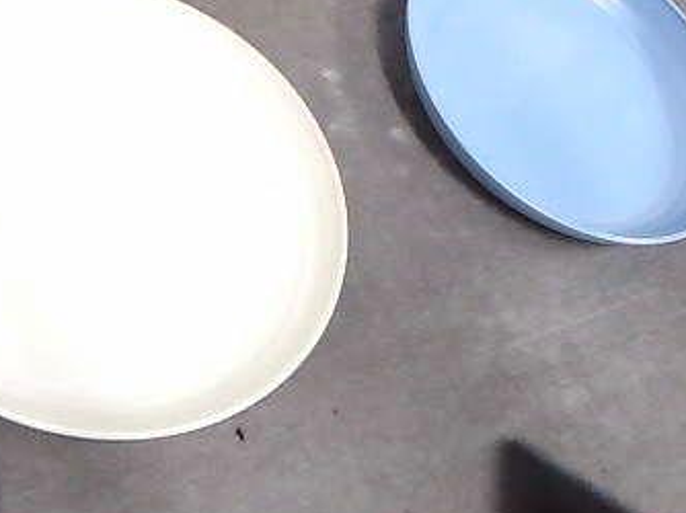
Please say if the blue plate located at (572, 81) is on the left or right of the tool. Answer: right
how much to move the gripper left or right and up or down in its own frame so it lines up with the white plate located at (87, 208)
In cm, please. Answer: left 6.7 and down 4.7
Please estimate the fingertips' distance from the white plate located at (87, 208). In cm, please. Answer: 27.0
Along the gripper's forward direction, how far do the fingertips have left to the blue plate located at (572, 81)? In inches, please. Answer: 15.9
